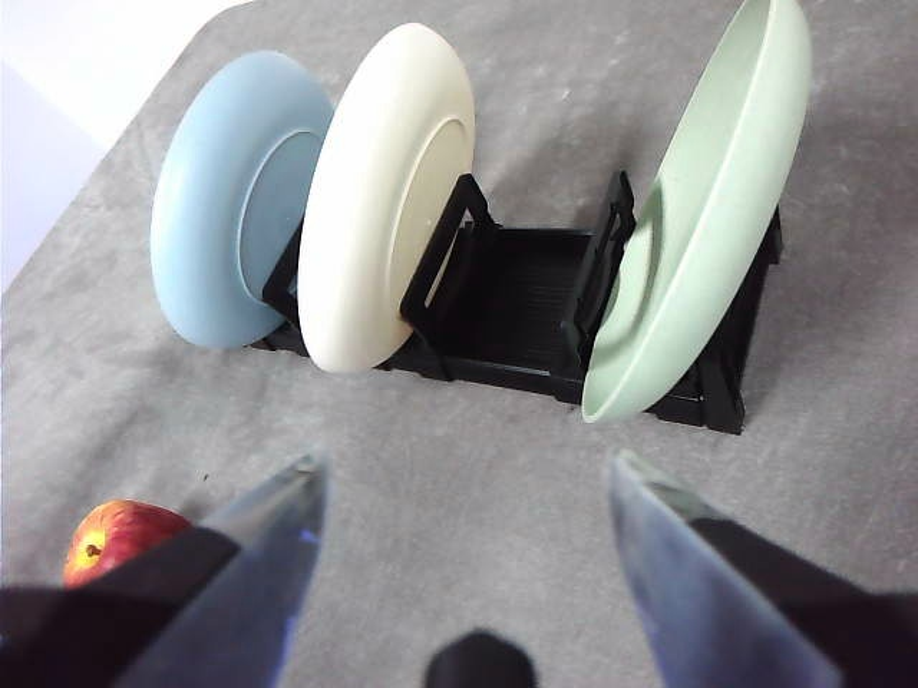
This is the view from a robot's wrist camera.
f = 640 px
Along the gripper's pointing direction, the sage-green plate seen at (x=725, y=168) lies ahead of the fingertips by 8.7 cm.
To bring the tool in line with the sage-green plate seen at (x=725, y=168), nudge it right.
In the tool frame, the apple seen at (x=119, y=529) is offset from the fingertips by 21.1 cm to the left, 17.5 cm down and 21.0 cm forward.
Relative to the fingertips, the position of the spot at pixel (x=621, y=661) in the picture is lower.
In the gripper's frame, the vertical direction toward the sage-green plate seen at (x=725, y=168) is up.
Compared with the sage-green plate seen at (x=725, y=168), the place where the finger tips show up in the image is lower.
